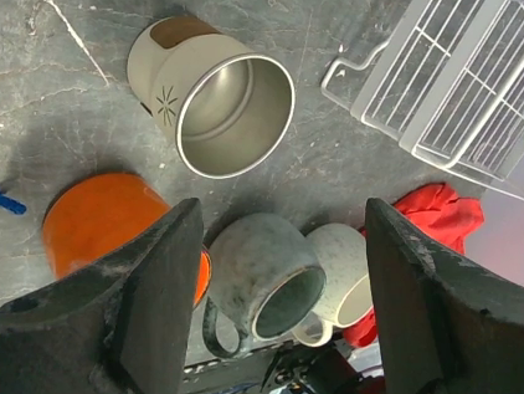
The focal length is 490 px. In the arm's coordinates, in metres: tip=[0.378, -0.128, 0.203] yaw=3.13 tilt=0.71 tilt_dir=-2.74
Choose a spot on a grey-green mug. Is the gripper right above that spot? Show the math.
Grey-green mug: pixel (270, 277)
Going straight down, the gripper lands at: (74, 25)
Error right in the picture ~ 0.076 m
Error up in the picture ~ -0.205 m
Picture right, in the arm's axes = (cos(yaw), sin(yaw)) = (cos(3.13), sin(3.13)) = (-1.000, 0.012)
Picture up, in the arm's axes = (-sin(yaw), cos(yaw)) = (-0.012, -1.000)
Move = error right * picture right + error up * picture up = 0.076 * (-1.000, 0.012) + (-0.205) * (-0.012, -1.000) = (-0.074, 0.206) m
Target = tip + move = (0.378, -0.128) + (-0.074, 0.206) = (0.304, 0.078) m
Distance to move = sqrt((-0.074)**2 + 0.206**2) = 0.219 m
Lined up (within 0.02 m)? 0.219 >= 0.02, so no
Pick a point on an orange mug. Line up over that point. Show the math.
Orange mug: pixel (106, 209)
Going straight down, the gripper lands at: (74, 25)
Error right in the picture ~ -0.019 m (as if seen from straight overhead; perspective puts the point's pixel right of the landing spot)
Error up in the picture ~ -0.102 m
Picture right, in the arm's axes = (cos(yaw), sin(yaw)) = (cos(3.13), sin(3.13)) = (-1.000, 0.012)
Picture up, in the arm's axes = (-sin(yaw), cos(yaw)) = (-0.012, -1.000)
Move = error right * picture right + error up * picture up = -0.019 * (-1.000, 0.012) + (-0.102) * (-0.012, -1.000) = (0.020, 0.102) m
Target = tip + move = (0.378, -0.128) + (0.020, 0.102) = (0.398, -0.026) m
Distance to move = sqrt(0.020**2 + 0.102**2) = 0.104 m
Lined up before the move (within 0.02 m)? 0.104 >= 0.02, so no
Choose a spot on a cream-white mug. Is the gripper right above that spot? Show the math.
Cream-white mug: pixel (344, 305)
Going straight down, the gripper lands at: (74, 25)
Error right in the picture ~ 0.176 m
Error up in the picture ~ -0.330 m
Picture right, in the arm's axes = (cos(yaw), sin(yaw)) = (cos(3.13), sin(3.13)) = (-1.000, 0.012)
Picture up, in the arm's axes = (-sin(yaw), cos(yaw)) = (-0.012, -1.000)
Move = error right * picture right + error up * picture up = 0.176 * (-1.000, 0.012) + (-0.330) * (-0.012, -1.000) = (-0.172, 0.332) m
Target = tip + move = (0.378, -0.128) + (-0.172, 0.332) = (0.206, 0.204) m
Distance to move = sqrt((-0.172)**2 + 0.332**2) = 0.374 m
Lined up (within 0.02 m)? 0.374 >= 0.02, so no
